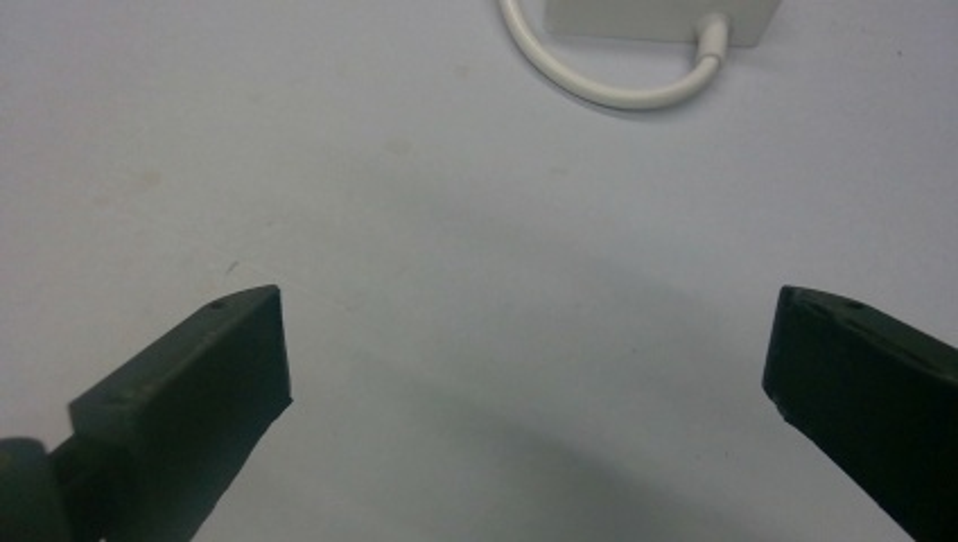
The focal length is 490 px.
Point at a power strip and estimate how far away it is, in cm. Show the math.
Position in the image: (597, 23)
Edges: (545, 23), (767, 23)
Size in pixels = 767 - 545 = 222 px
True size ≈ 8.4 cm
Distance from the camera = focal length * true size / size in pixels = 490 * 8.4 / 222 = 18.5 cm
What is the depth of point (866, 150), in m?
0.18
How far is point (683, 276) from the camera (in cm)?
15.7
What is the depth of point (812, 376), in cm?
7.9
